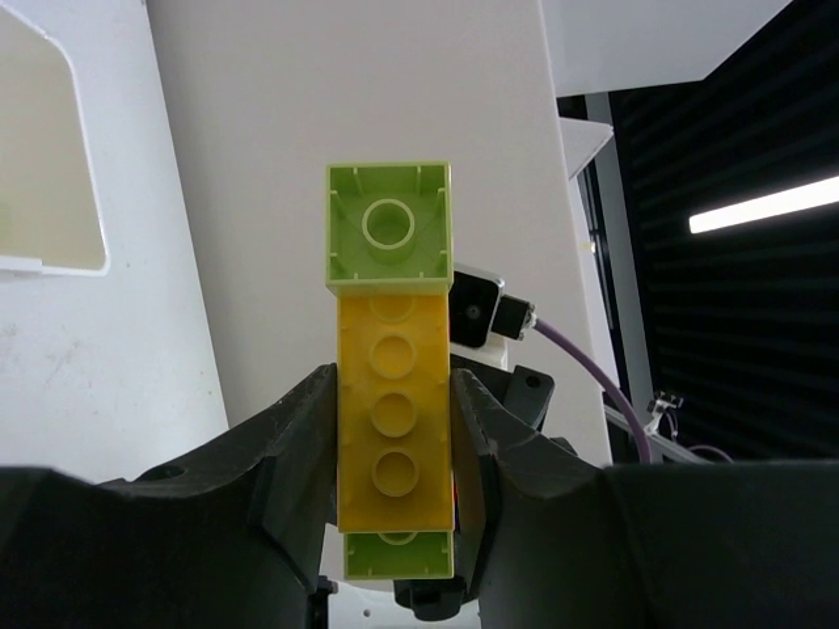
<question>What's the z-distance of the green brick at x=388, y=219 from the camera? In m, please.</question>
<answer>0.135m</answer>
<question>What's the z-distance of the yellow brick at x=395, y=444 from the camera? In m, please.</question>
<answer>0.137m</answer>
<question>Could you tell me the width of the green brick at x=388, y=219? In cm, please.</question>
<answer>3.1cm</answer>
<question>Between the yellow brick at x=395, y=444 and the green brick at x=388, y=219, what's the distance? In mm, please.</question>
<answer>60mm</answer>
